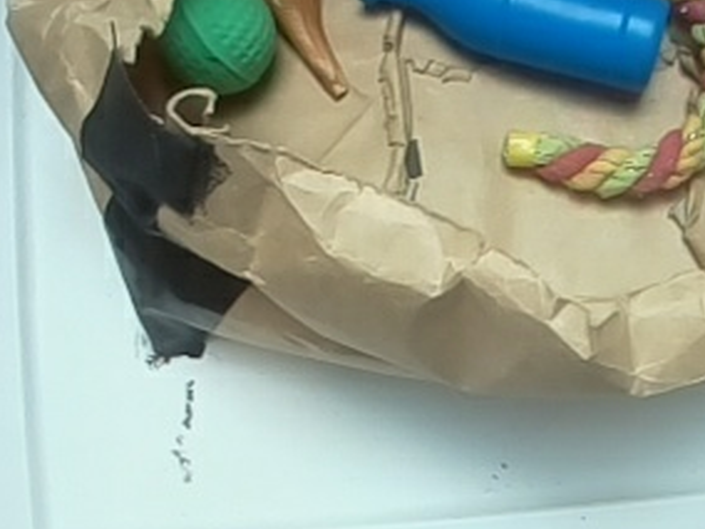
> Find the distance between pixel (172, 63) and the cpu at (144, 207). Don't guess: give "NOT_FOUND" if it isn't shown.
NOT_FOUND
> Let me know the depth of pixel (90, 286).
0.319 m
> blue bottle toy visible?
Yes
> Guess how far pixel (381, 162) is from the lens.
0.313 m
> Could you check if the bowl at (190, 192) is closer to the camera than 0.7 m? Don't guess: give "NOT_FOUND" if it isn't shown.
NOT_FOUND
